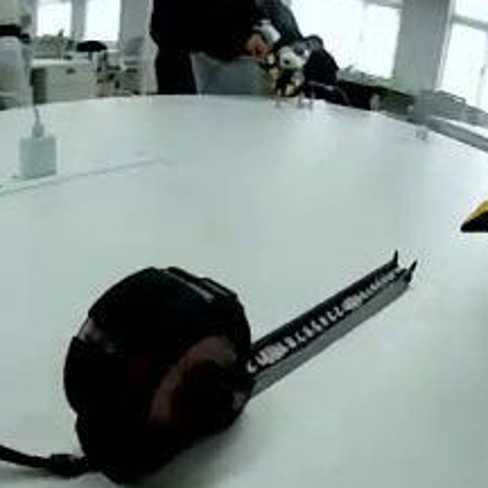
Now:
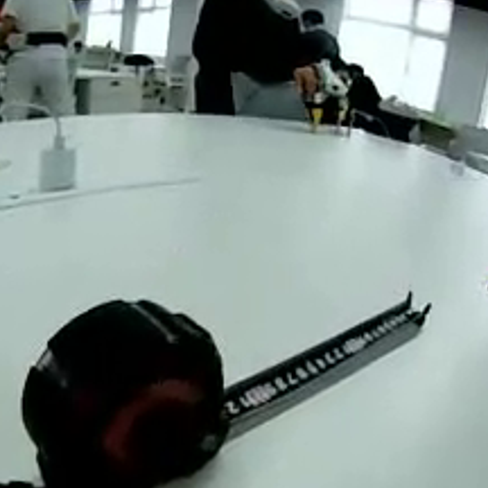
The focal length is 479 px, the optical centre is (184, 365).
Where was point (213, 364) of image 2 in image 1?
[242, 323]
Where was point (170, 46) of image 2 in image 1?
[122, 30]
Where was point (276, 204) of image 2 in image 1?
[254, 177]
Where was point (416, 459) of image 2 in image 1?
[423, 404]
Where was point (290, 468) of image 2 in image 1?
[311, 419]
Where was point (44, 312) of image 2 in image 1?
[49, 294]
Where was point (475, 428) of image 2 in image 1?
[471, 373]
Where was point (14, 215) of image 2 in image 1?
[0, 204]
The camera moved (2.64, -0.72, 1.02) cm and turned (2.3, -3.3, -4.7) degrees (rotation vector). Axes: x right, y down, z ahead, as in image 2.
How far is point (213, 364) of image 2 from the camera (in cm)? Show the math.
Same point in image 1: (242, 323)
Lens distortion: small
Corrected for the turn = (242, 323) rotated by (-2.3, 3.3, 4.7) degrees = (273, 348)
Disparity in x = 273 - 213 = 60 px
Pixels from centre = 273 - 184 = 89 px
Depth = (focal length * move right - pixels from centre * move ahead) / disparity = (479 * 2.64 - 89 * 1.02) / 60 = (1264.56 - 90.78) / 60 = 1173.78 / 60 = 19.6 cm
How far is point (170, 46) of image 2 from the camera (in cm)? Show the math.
Same point in image 1: (122, 30)
Lens distortion: too large to triangulate
Estimated depth: about 527.7 cm
